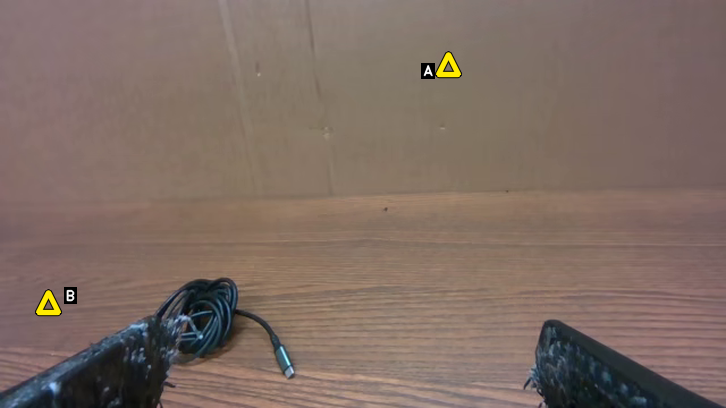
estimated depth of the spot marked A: 54.1 centimetres.
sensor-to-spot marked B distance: 45.6 centimetres.
